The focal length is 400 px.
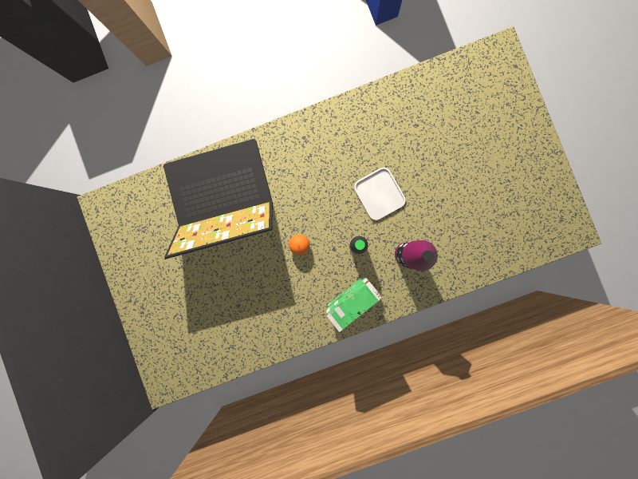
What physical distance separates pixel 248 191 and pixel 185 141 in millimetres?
872

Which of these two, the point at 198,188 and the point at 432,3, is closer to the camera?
the point at 198,188

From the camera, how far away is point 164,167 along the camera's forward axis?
1397 millimetres

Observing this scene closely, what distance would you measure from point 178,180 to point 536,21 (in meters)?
1.908

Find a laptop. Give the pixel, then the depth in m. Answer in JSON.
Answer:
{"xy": [218, 197], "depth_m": 1.385}

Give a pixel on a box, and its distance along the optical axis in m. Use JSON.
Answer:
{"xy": [352, 303], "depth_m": 1.142}

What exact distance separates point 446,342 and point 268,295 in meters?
0.832

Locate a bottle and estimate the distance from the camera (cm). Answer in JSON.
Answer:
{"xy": [416, 255], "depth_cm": 109.6}

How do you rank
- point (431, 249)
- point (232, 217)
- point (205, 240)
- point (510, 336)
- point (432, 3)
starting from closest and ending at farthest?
point (431, 249), point (205, 240), point (232, 217), point (510, 336), point (432, 3)

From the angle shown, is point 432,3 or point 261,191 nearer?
point 261,191

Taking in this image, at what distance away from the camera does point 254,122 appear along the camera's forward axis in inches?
80.27

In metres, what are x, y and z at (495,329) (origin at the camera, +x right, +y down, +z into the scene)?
(0.729, 0.370, 1.637)

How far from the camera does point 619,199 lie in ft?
6.402

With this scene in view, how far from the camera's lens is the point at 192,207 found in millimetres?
1389

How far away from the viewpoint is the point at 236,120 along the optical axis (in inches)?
80.43

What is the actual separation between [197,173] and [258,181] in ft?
0.719

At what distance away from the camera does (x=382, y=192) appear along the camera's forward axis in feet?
4.499

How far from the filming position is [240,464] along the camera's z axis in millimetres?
1285

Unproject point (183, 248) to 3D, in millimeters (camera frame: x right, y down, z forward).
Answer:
(-417, 28, 1225)

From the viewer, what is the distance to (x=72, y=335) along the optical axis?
3.771ft
